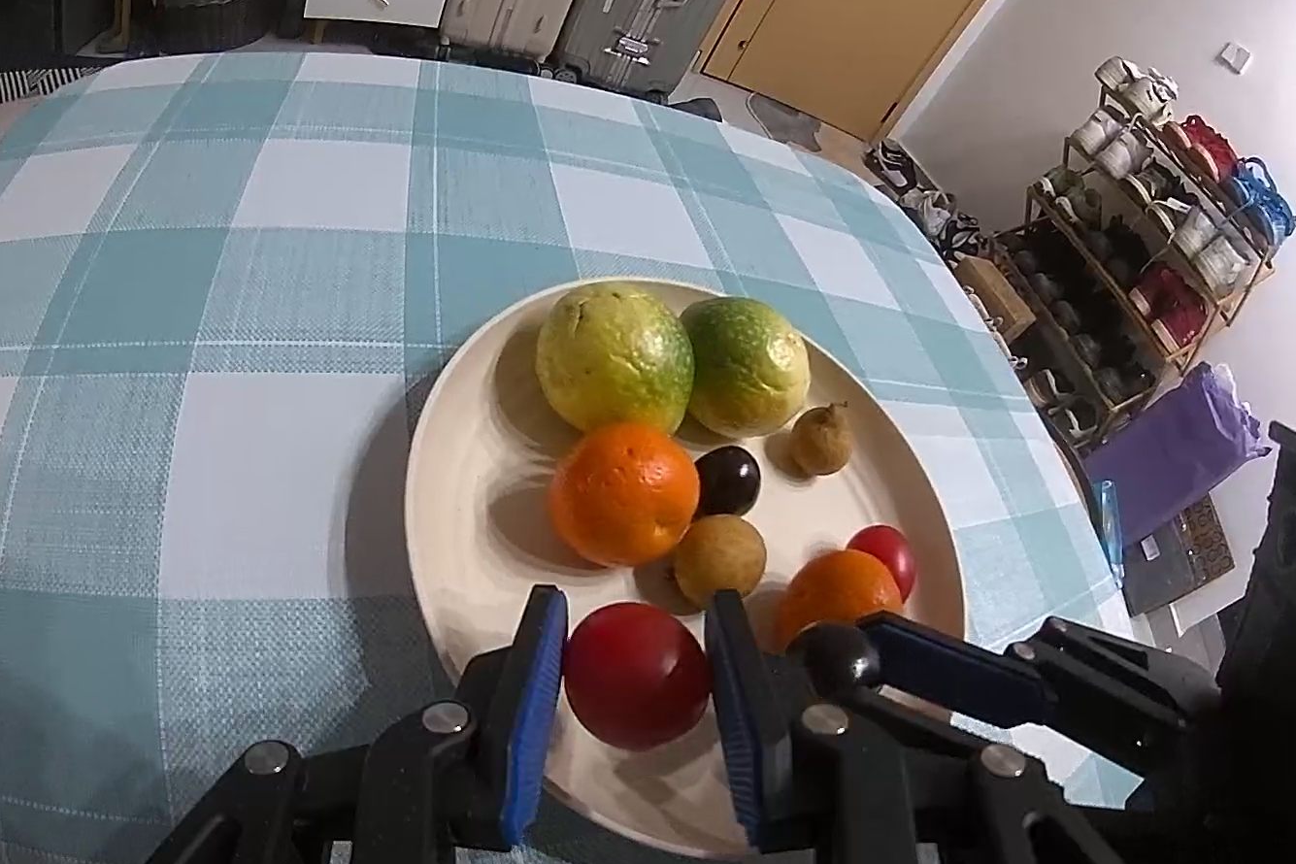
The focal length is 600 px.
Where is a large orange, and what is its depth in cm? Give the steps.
Position in the image: (622, 493)
Edges: (574, 550), (677, 442)
Apparent span = √((677 − 574)² + (550 − 442)²) = 149 px
Actual span ≈ 3.8 cm
Distance = focal length × actual span / apparent span = 600 × 3.8 / 149 = 15.3 cm
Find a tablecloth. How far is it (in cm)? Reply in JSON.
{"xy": [165, 348], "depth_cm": 14.5}
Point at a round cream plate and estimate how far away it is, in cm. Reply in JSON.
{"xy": [456, 464], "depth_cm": 15.7}
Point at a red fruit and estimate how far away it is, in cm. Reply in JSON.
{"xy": [638, 687], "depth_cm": 10.2}
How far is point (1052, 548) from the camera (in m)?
0.285
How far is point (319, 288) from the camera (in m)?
0.182
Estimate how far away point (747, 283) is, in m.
0.285
